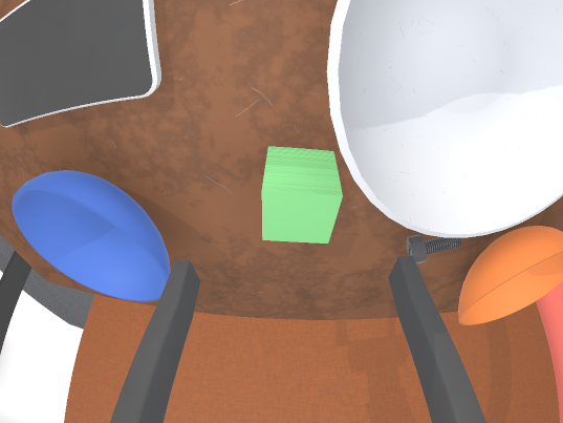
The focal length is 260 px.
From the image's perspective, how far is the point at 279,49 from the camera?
0.10m

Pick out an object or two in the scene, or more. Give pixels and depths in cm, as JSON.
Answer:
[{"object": "cube", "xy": [300, 195], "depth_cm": 11.7}, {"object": "phone", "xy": [83, 57], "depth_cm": 8.8}, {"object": "bolt", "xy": [429, 246], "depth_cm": 18.0}, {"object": "bowl", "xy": [474, 89], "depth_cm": 9.8}]

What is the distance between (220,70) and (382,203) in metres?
0.09

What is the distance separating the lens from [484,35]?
0.07 meters

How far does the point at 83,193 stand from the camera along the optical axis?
11.3 centimetres

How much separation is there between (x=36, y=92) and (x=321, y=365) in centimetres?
55.3

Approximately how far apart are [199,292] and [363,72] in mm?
277

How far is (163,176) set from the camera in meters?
0.16

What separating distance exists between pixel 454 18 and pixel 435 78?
0.03 metres

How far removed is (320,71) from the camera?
108 millimetres

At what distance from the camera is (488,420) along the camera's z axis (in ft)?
0.99

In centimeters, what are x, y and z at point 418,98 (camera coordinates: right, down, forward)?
(6.7, -5.7, 10.7)

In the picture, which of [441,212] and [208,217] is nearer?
[441,212]

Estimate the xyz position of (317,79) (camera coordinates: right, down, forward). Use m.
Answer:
(0.016, -0.063, 0.111)

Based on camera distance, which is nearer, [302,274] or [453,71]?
[453,71]

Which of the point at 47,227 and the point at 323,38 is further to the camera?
the point at 47,227

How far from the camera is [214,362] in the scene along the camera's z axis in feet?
1.42

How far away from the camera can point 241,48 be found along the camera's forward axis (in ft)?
0.33
